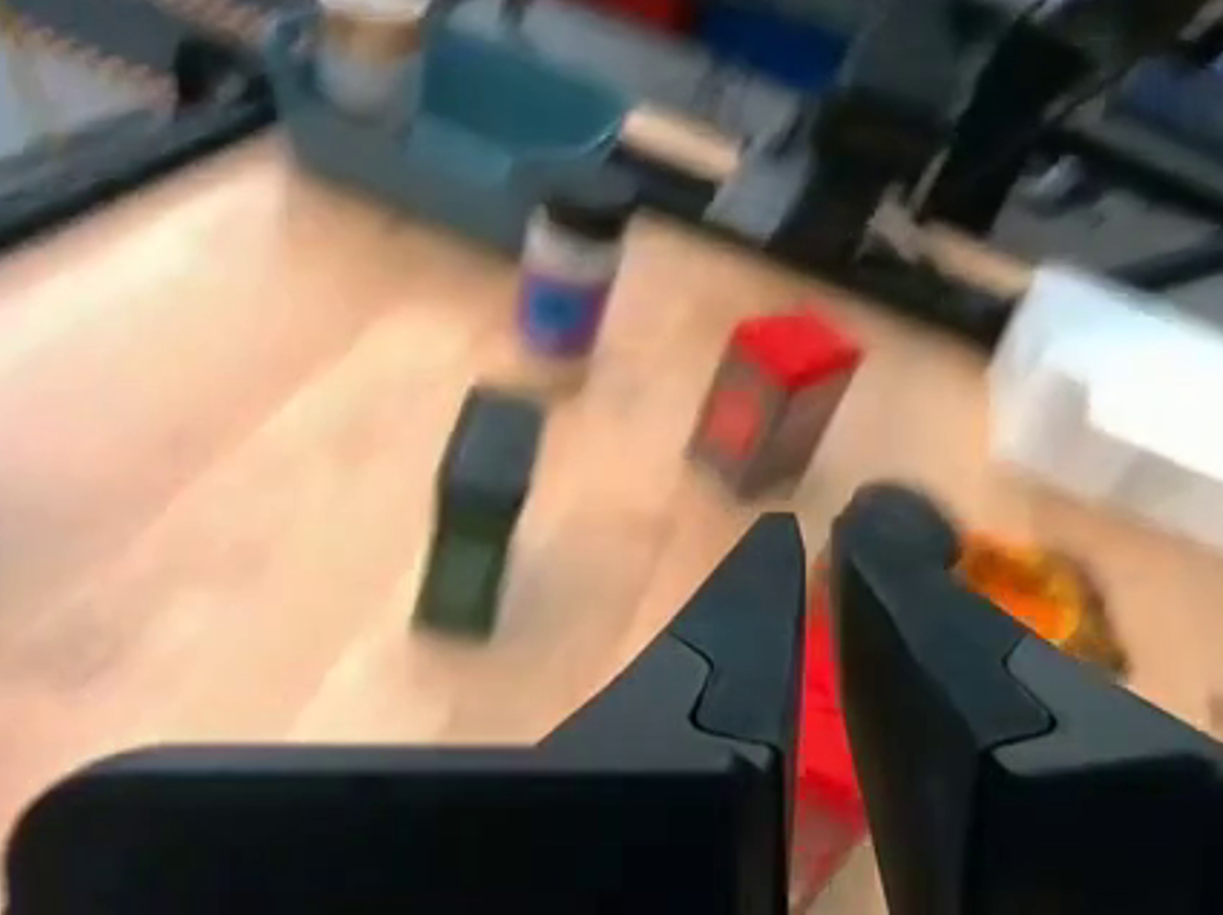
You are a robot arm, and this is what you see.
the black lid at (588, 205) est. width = 3.7cm
